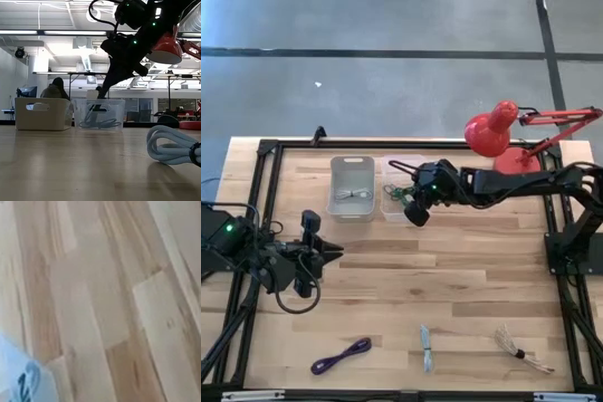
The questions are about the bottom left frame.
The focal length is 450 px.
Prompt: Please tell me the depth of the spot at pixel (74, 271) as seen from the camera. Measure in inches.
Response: roughly 19.7 in

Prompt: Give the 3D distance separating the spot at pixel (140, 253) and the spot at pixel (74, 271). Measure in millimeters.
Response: roughly 81 mm

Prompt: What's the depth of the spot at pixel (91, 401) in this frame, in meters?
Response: roughly 0.412 m

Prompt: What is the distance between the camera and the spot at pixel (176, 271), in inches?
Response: roughly 16.8 in

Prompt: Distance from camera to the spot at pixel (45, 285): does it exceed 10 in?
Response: yes

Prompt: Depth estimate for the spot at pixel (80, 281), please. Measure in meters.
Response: roughly 0.489 m

